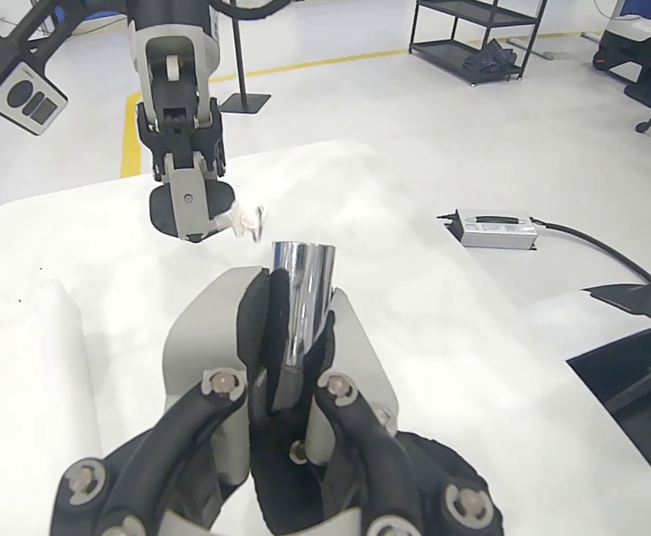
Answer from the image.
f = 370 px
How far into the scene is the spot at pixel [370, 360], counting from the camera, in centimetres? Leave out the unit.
10.4
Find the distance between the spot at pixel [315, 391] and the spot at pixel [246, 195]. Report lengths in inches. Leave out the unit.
18.0
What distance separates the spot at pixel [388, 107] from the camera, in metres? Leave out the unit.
2.366
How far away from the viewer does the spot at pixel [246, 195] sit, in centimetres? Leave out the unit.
51.5
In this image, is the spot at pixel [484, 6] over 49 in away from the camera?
yes
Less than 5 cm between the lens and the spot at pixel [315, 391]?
no
